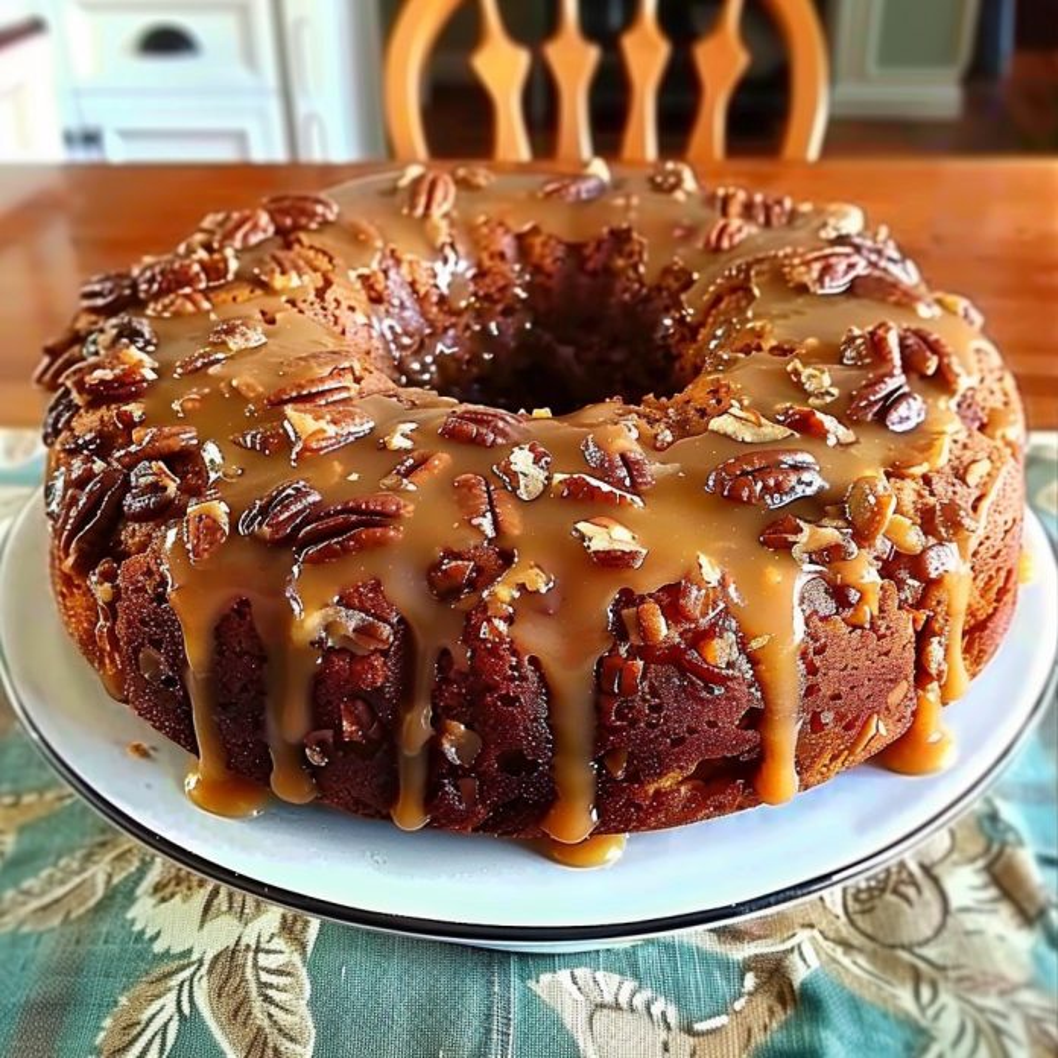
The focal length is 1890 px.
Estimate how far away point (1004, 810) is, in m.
0.555
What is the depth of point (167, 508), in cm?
48.9
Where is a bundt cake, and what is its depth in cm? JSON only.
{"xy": [532, 497], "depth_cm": 47.1}
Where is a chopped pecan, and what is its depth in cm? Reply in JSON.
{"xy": [766, 478], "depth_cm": 47.3}
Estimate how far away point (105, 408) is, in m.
0.522
